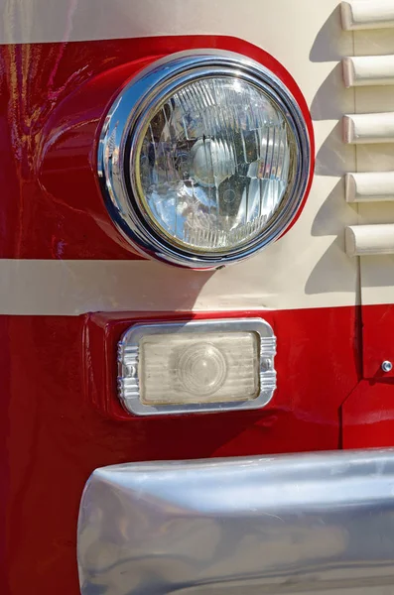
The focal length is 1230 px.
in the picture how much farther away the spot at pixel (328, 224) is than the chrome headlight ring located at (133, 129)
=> Looks like 0.19 metres.
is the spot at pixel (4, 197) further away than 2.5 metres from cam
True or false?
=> false
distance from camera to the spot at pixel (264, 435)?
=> I'd estimate 1.36 metres.
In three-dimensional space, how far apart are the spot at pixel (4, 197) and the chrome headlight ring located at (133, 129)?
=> It comes to 0.23 metres.
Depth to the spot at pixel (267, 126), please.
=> Somewhere near 1.18 metres.
